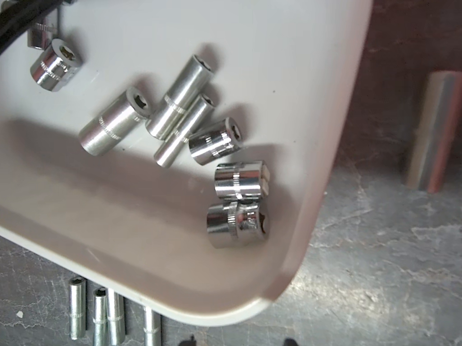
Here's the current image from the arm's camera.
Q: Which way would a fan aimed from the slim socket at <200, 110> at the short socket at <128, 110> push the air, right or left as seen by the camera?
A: Left.
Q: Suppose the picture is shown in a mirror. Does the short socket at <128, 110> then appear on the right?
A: Yes.
